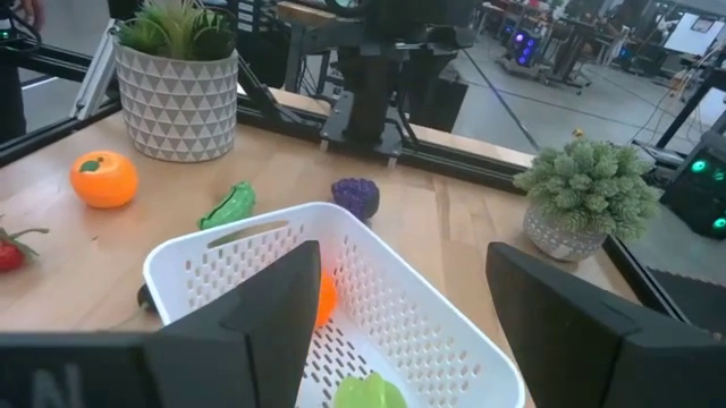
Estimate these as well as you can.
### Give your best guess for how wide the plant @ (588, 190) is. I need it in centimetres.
10.7 centimetres

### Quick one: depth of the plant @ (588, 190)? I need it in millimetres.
401 millimetres

